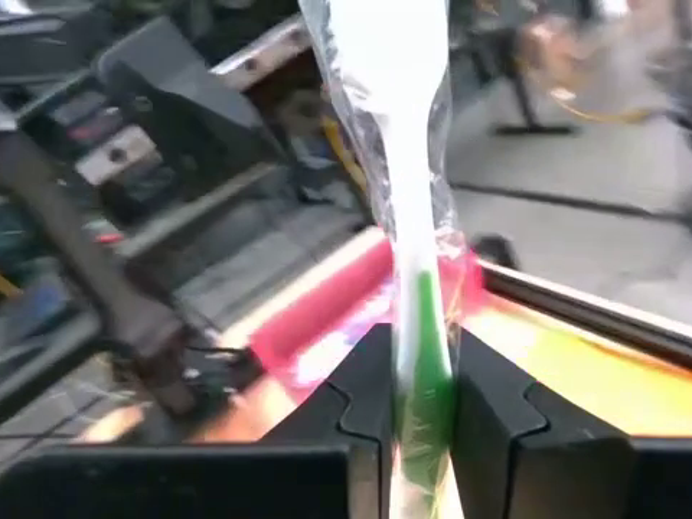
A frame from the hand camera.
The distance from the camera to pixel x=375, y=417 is 2.5in.
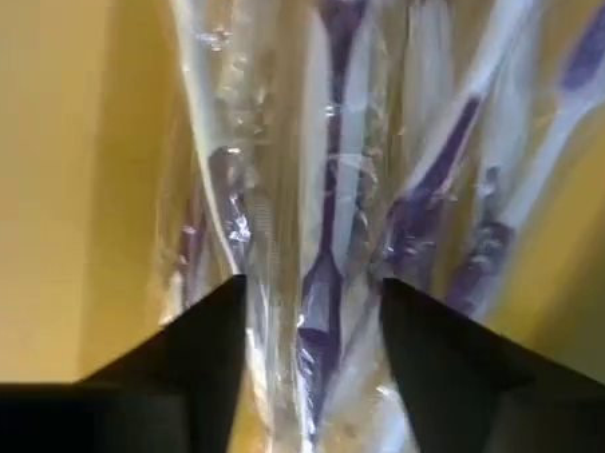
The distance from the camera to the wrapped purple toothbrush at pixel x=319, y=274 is 4.8in.
